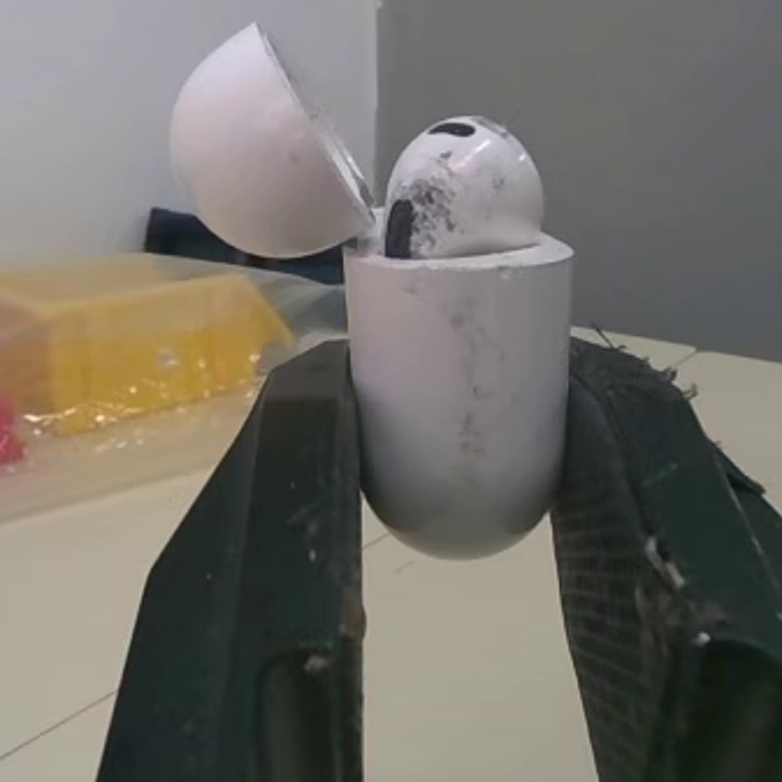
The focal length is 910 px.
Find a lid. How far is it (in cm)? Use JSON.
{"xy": [272, 179], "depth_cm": 8.0}
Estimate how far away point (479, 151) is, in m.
0.080
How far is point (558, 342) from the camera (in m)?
0.081
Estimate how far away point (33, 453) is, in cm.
45.4
